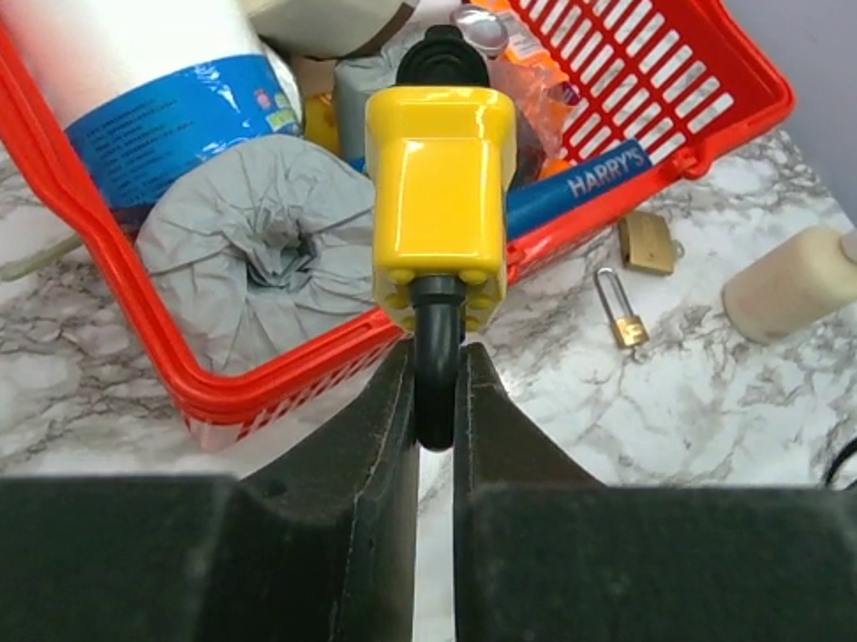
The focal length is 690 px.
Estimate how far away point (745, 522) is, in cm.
3.2
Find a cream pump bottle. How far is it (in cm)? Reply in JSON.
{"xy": [815, 274], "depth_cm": 60.2}
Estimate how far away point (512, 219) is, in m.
0.405
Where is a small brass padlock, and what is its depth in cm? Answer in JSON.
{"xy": [628, 327], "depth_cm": 63.2}
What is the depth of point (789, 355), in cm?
70.3
